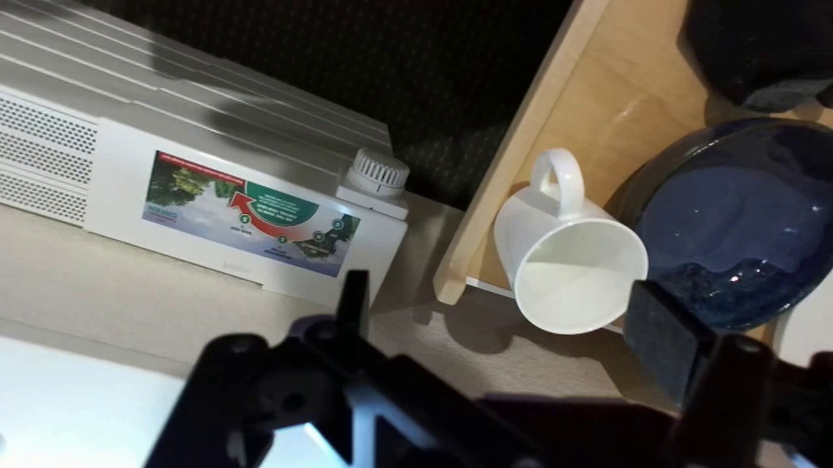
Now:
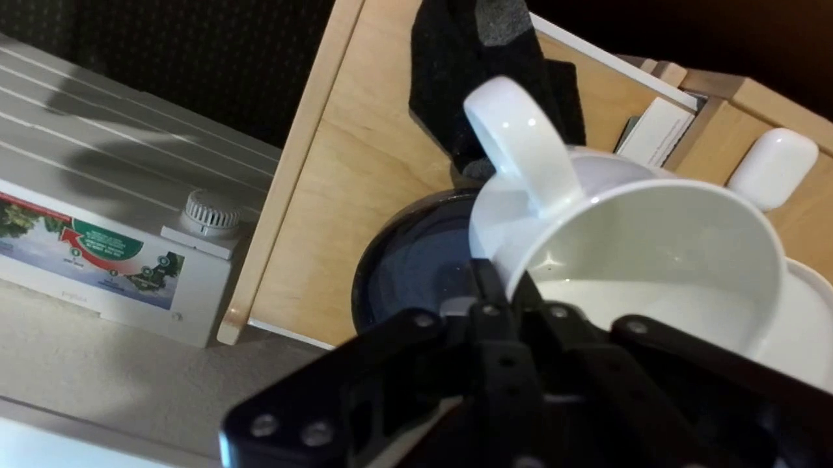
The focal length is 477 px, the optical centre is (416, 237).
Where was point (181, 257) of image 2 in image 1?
[356, 219]
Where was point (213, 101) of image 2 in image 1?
[277, 70]
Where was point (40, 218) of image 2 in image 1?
[211, 183]
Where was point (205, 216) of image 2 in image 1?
[382, 174]
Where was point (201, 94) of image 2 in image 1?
[264, 63]
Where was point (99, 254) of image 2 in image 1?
[270, 220]
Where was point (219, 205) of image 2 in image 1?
[390, 163]
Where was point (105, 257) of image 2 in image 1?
[276, 223]
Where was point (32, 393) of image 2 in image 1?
hidden
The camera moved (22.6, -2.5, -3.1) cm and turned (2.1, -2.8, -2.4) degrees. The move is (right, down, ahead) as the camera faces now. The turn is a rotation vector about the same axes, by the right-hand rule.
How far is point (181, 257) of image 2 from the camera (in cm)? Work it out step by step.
Match in image 1: (356, 219)
Lens distortion: small
With the camera's turn undone = (356, 219) rotated by (-2.1, 2.8, 2.4) degrees = (380, 235)
Parallax in x = 380 - 181 = 199 px
Pixels from centre = 380 - 416 = -36 px
Depth = (focal length · move right - pixels from centre · move ahead) / parallax = (477 · 22.6 - (-36) · (-3.1)) / 199 = (10780.2 - 111.6) / 199 = 10668.6 / 199 = 53.6 cm
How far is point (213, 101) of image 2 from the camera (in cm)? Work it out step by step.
Match in image 1: (277, 70)
Lens distortion: small
With the camera's turn undone = (277, 70) rotated by (-2.1, 2.8, 2.4) degrees = (310, 86)
Parallax in x = 310 - 213 = 97 px
Pixels from centre = 310 - 416 = -106 px
Depth = (focal length · move right - pixels from centre · move ahead) / parallax = (477 · 22.6 - (-106) · (-3.1)) / 97 = (10780.2 - 328.6) / 97 = 10451.6 / 97 = 107.7 cm
